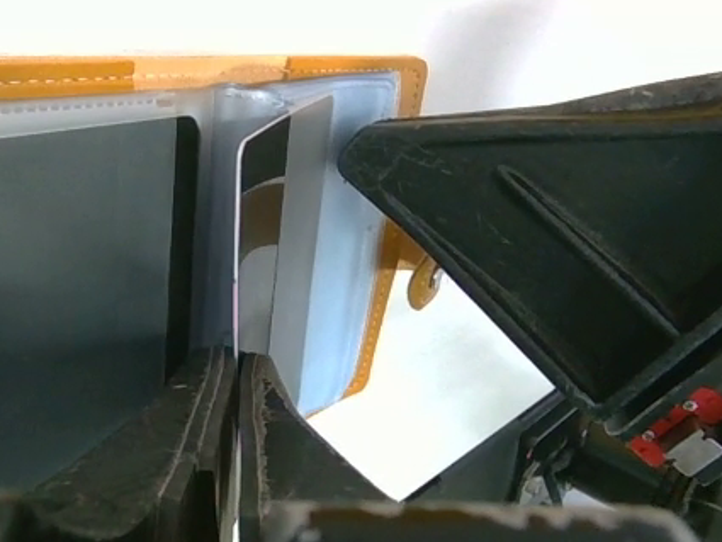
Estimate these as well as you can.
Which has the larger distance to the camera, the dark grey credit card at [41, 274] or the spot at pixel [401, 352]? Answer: the spot at pixel [401, 352]
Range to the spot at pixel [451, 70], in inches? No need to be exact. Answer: ~9 in
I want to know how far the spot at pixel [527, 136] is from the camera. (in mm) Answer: ~156 mm
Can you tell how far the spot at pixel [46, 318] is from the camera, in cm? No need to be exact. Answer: ~12 cm
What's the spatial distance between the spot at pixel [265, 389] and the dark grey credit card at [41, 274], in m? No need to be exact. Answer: ~0.04 m
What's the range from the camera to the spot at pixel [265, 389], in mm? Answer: ~115 mm
